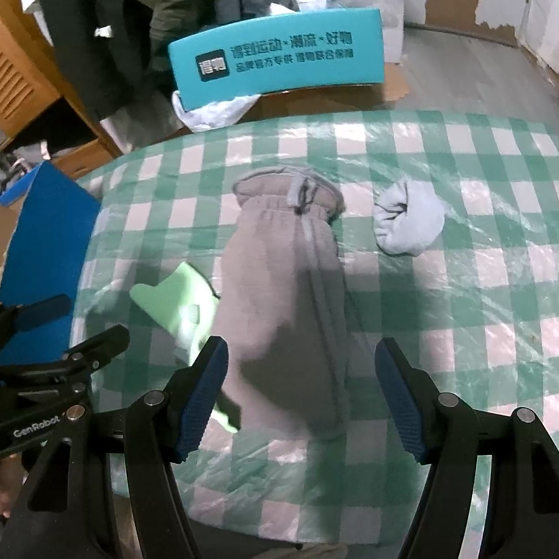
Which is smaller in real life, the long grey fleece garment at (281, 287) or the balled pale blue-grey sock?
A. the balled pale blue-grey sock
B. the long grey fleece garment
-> A
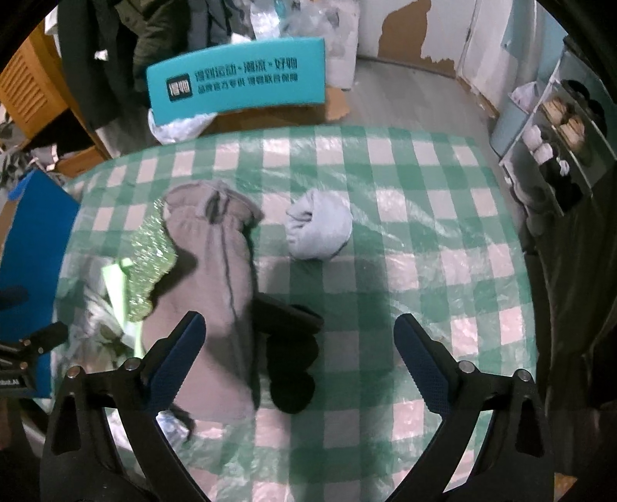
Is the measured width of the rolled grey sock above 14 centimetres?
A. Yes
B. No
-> B
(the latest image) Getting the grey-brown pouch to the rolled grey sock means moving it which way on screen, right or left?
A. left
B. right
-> B
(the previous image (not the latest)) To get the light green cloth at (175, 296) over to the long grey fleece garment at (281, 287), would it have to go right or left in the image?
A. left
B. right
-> B
